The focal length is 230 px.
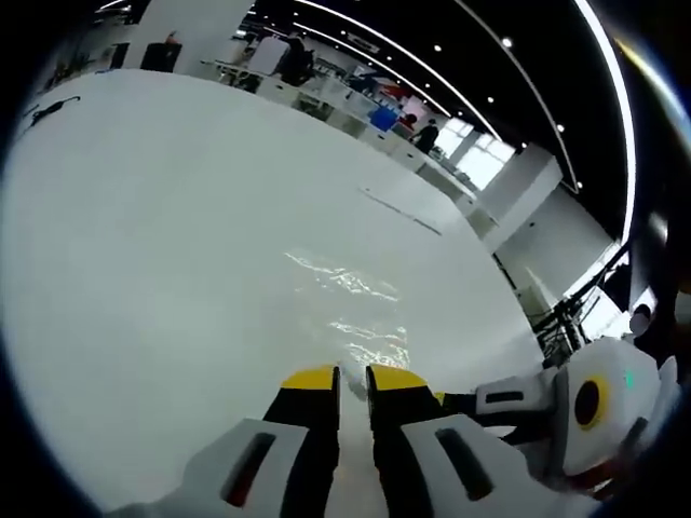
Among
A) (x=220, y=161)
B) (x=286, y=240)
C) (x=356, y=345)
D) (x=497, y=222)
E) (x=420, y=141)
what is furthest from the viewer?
(x=420, y=141)

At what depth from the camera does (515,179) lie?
3458 mm

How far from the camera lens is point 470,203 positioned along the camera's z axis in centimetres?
302.2

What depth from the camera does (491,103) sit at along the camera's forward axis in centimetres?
340.9

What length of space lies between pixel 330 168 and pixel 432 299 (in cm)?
37.7

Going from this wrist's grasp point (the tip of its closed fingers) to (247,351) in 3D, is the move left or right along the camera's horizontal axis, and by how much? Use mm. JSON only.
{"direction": "left", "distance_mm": 82}

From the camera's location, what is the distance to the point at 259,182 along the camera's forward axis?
0.327m

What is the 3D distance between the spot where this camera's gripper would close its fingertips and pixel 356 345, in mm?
111

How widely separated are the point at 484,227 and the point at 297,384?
4359mm

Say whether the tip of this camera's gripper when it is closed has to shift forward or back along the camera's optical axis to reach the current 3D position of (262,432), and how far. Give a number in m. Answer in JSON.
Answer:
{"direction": "back", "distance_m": 0.074}

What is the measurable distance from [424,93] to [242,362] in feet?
21.879

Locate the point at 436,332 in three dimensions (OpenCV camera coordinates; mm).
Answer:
(130, 111, 316)

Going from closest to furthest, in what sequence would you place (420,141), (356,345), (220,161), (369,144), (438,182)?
(356,345)
(220,161)
(369,144)
(438,182)
(420,141)

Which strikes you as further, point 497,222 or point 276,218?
point 497,222

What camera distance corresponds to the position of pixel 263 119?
0.555 m

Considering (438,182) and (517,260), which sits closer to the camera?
(438,182)

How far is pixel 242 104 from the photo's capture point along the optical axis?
1.891ft

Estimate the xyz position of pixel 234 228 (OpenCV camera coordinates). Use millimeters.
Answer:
(-136, -36, 242)

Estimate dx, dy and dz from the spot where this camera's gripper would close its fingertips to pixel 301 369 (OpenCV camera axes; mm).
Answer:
(-40, 45, 54)

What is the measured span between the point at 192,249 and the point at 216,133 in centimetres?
33.1

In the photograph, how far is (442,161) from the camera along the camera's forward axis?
4.788 meters

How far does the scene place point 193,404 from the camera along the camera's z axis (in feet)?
0.354

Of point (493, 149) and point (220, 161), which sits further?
point (493, 149)

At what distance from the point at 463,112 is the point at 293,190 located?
664.8 centimetres

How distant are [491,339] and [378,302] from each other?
12.30 inches

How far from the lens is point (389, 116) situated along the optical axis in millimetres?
2106

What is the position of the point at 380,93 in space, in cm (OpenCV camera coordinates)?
(74.0, -412.8, 456.5)
